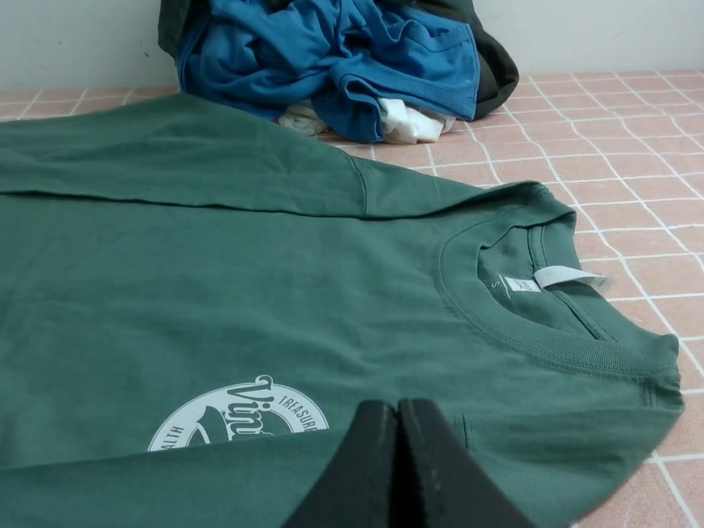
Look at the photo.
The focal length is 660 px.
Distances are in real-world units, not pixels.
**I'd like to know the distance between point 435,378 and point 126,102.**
51.1 cm

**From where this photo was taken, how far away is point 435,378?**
33.6 cm

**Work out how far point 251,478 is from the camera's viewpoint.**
28.6 cm

